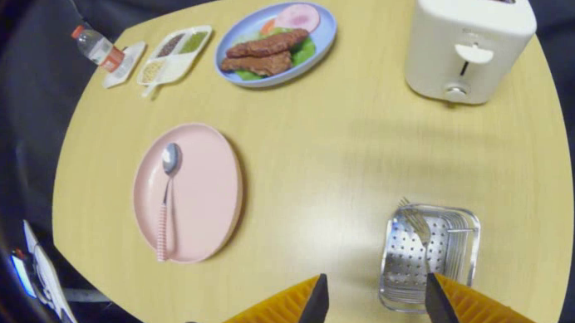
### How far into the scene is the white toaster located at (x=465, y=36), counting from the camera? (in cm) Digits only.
18.6

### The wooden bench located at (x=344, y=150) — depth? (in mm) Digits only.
328

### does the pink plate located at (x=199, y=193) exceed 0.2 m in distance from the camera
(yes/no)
Yes

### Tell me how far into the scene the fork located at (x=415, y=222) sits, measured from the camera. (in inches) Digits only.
9.9

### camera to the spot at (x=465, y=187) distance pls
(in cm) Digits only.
26.2

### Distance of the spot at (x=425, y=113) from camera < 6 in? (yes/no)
No

